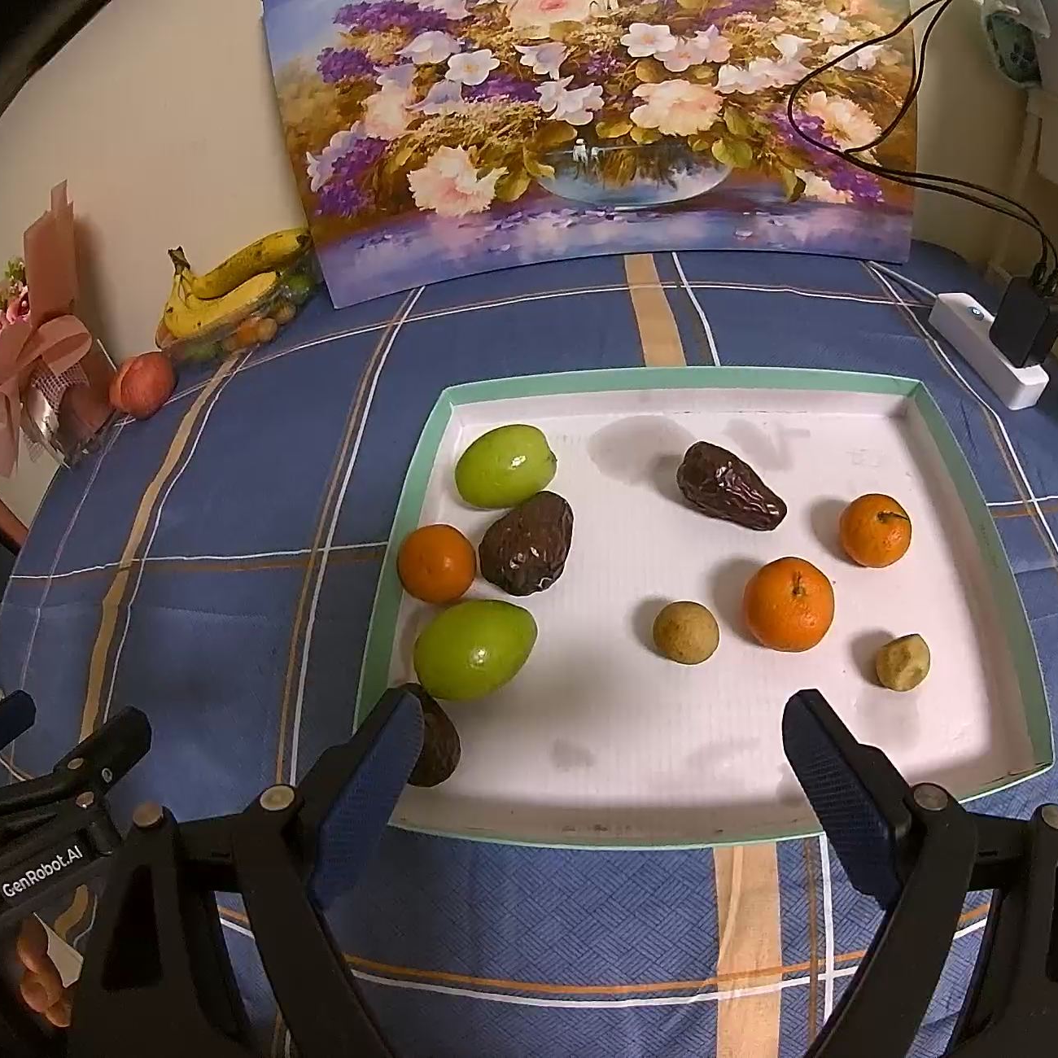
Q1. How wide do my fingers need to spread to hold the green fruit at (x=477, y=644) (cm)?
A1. 3.7 cm

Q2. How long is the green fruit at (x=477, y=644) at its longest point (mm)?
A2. 52 mm

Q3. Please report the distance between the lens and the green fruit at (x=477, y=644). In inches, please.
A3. 7.3 in

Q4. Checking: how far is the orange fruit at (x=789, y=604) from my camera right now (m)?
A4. 0.182 m

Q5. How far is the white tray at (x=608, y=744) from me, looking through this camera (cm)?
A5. 19.2 cm

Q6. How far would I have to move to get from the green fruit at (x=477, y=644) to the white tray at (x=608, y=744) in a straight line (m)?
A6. 0.066 m

